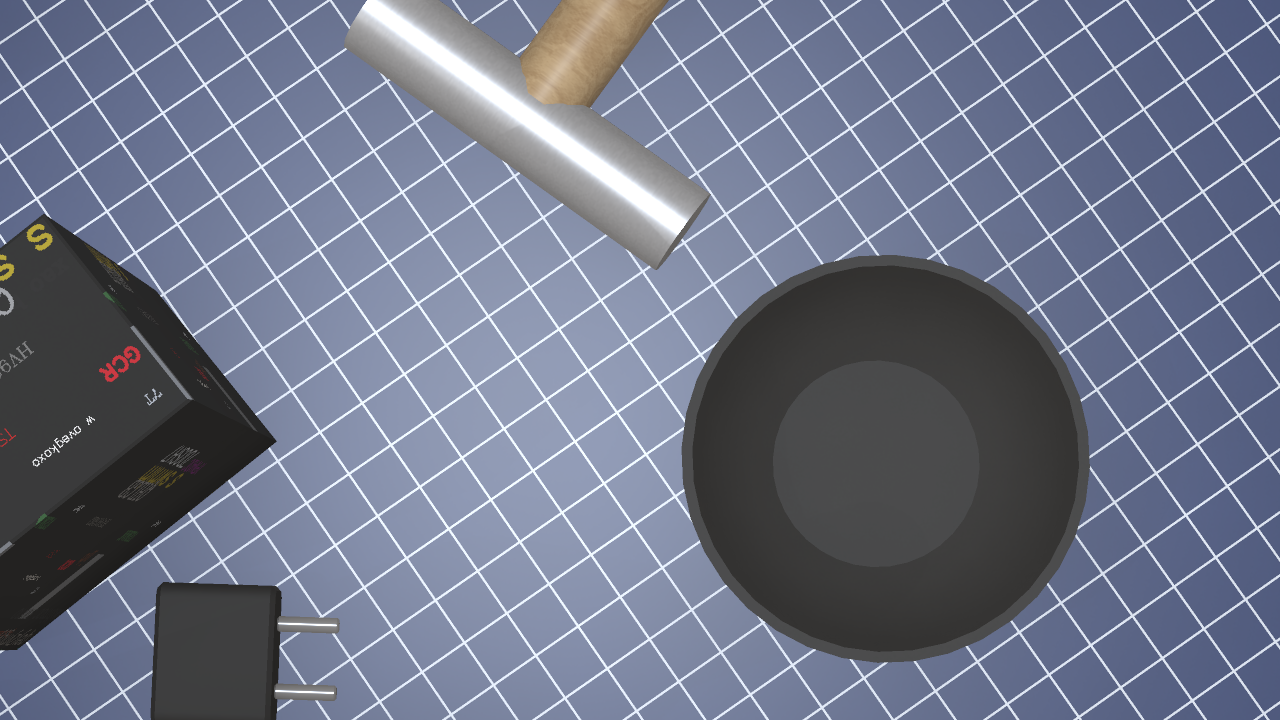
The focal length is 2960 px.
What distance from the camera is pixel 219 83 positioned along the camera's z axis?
33.86 inches

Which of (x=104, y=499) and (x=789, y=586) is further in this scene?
(x=789, y=586)

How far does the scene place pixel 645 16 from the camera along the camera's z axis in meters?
0.84

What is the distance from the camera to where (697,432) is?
818mm

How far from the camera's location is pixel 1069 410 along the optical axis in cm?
81.8

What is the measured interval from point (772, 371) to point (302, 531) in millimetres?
142

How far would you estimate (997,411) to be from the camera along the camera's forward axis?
84.2 cm

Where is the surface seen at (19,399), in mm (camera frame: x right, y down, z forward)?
(-144, 9, 686)

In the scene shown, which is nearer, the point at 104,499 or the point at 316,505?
the point at 104,499

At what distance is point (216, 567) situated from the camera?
0.85 m

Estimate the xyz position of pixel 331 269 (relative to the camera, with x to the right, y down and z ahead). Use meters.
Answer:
(-0.089, -0.026, 0.855)

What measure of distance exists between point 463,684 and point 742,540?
91 mm

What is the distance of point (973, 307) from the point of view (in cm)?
82.8

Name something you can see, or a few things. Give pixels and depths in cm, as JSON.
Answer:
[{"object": "charger", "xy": [225, 652], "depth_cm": 82.8}]

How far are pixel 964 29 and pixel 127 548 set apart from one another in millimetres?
283

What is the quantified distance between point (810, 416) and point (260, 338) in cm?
16.0

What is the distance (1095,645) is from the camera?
0.85 metres

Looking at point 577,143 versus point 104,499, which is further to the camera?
point 577,143
